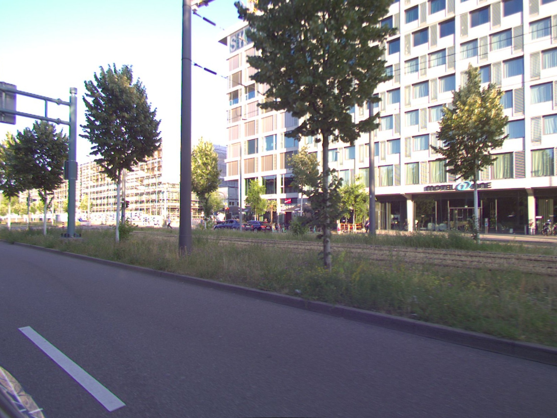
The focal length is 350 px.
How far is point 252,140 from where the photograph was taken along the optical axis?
191 ft

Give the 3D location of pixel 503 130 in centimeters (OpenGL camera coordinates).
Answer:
(940, 317, -1436)

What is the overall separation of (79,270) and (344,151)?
38026mm

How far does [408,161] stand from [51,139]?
1288 inches

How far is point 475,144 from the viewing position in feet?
49.4

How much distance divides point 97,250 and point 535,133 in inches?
1380

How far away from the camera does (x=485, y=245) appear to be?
42.9 ft

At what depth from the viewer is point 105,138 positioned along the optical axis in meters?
14.0

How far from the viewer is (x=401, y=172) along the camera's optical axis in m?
38.3

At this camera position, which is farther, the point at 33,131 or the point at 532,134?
the point at 532,134

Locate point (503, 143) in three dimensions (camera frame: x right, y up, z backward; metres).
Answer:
(9.30, 2.62, -14.20)

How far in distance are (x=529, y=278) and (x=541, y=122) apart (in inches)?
1214

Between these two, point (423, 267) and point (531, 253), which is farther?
point (531, 253)

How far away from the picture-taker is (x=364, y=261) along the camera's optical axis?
863cm

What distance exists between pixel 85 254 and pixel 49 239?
22.3 ft

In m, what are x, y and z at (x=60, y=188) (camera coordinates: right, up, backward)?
(-12.96, 1.16, -20.84)

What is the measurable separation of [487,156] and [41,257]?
17.7 metres

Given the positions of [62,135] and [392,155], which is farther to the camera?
[392,155]

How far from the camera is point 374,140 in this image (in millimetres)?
40870

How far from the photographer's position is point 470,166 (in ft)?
49.8

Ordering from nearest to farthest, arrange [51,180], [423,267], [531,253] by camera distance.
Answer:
[423,267] → [531,253] → [51,180]

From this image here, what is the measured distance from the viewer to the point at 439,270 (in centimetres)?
765

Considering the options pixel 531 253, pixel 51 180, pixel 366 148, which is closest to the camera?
pixel 531 253
